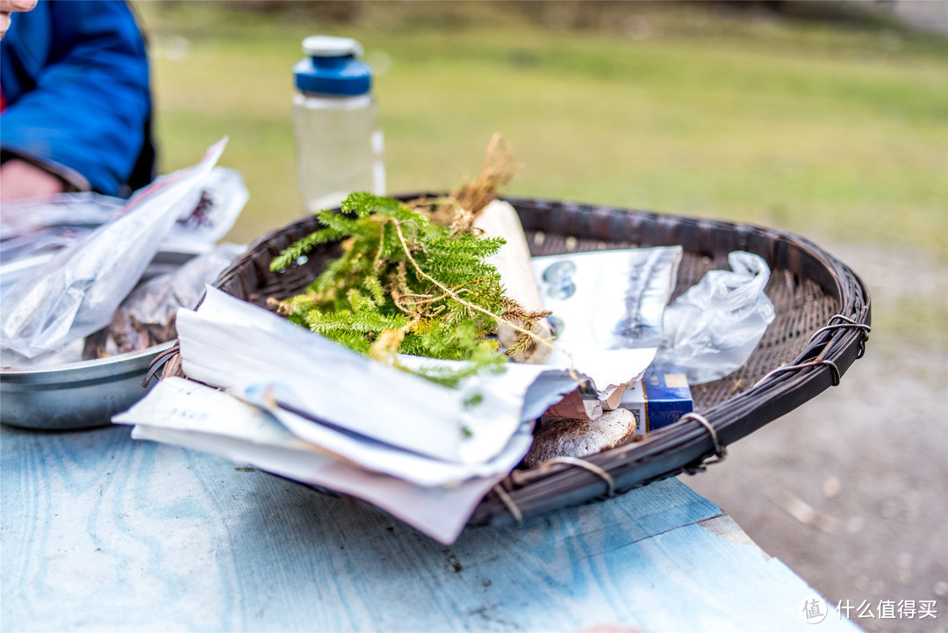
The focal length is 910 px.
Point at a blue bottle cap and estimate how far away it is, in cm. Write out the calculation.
Position in the image: (333, 68)
Opposite edges: (299, 60), (370, 76)
Span in pixels = √((370 - 299)² + (76 - 60)²) = 73 px
Actual span ≈ 6.7 cm
Distance = focal length × actual span / span in pixels = 910 × 6.7 / 73 = 83.5 cm
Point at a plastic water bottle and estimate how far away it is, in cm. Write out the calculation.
Position in the image: (334, 122)
Opposite edges: (327, 35), (341, 200)
Span in pixels = √((341 - 327)² + (200 - 35)²) = 166 px
Actual span ≈ 17.4 cm
Distance = focal length × actual span / span in pixels = 910 × 17.4 / 166 = 95.4 cm
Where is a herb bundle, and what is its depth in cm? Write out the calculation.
Position in the image: (409, 286)
Opposite edges: (289, 247), (547, 343)
Span in pixels = √((547 - 289)² + (343 - 247)²) = 275 px
Actual span ≈ 18.9 cm
Distance = focal length × actual span / span in pixels = 910 × 18.9 / 275 = 62.5 cm
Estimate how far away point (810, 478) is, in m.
1.096
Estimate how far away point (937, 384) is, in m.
1.270
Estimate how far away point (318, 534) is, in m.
0.555
